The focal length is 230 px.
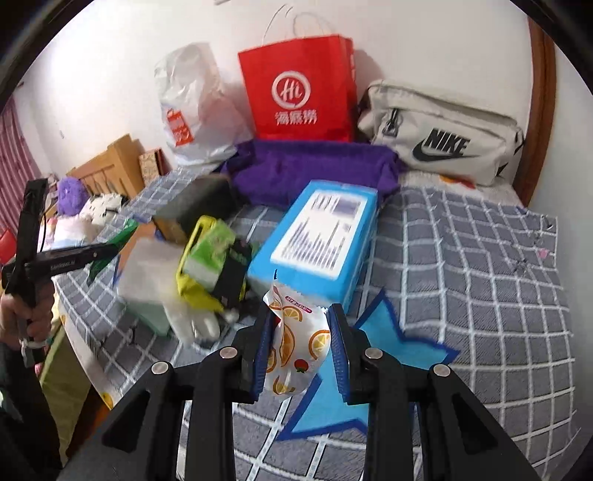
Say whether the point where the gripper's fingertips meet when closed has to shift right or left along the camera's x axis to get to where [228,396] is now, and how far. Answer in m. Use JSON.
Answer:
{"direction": "left", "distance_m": 0.024}

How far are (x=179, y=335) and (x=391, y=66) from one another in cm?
63.1

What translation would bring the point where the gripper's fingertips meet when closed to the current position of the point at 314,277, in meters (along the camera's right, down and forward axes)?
(0.010, -0.016, 0.057)

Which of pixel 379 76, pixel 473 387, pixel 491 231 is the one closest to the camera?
pixel 473 387

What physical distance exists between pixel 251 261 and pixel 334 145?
34.3 cm

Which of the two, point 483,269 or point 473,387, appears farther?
point 483,269

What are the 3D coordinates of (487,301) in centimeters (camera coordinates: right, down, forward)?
(21.2, 5.7, 19.2)

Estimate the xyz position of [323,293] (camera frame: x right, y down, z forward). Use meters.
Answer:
(0.017, 0.033, 0.176)

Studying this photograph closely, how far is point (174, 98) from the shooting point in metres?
0.379

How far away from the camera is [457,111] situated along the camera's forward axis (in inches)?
11.73

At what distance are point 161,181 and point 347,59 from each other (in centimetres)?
54.0

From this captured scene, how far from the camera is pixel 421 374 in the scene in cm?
6.5

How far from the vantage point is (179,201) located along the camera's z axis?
301mm

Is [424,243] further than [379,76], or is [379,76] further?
[379,76]

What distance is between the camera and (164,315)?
220 mm

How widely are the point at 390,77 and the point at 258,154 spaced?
1.232 feet

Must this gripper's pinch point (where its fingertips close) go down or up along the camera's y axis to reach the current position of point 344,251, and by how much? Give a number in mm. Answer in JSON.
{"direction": "up", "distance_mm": 37}

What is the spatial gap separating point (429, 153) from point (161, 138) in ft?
3.098

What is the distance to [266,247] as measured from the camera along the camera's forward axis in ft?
0.711

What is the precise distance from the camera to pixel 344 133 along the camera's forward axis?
1.415 ft

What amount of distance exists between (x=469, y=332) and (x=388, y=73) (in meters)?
0.541

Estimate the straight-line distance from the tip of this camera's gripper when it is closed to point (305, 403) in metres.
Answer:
0.097

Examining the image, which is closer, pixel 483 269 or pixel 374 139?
pixel 483 269

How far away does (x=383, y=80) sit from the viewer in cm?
33.2

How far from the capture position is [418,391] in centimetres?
5.9

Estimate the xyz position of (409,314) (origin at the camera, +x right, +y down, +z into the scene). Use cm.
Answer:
(10.8, 6.2, 20.4)

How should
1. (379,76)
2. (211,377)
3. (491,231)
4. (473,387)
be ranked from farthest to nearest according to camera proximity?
(379,76), (491,231), (473,387), (211,377)
